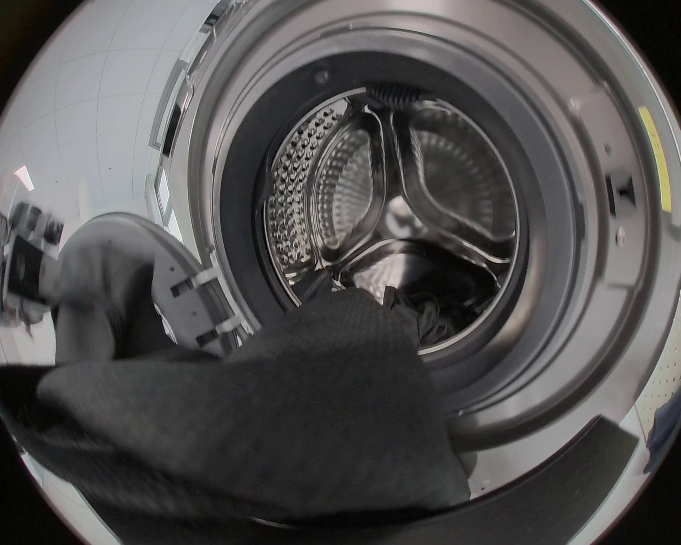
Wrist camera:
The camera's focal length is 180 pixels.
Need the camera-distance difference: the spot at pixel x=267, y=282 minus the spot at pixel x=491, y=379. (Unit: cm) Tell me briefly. 17.5 cm behind.
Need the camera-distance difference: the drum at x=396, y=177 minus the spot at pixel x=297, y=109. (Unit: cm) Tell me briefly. 18.5 cm behind.
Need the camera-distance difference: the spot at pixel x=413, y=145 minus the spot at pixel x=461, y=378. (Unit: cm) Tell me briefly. 18.1 cm behind.
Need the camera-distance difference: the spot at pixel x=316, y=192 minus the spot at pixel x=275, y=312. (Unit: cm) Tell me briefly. 19.1 cm behind.
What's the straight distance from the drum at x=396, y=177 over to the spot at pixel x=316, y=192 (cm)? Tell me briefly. They're about 20.9 cm apart.
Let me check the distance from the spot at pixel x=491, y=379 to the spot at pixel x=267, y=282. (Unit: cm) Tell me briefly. About 27.8 cm, straight-line.
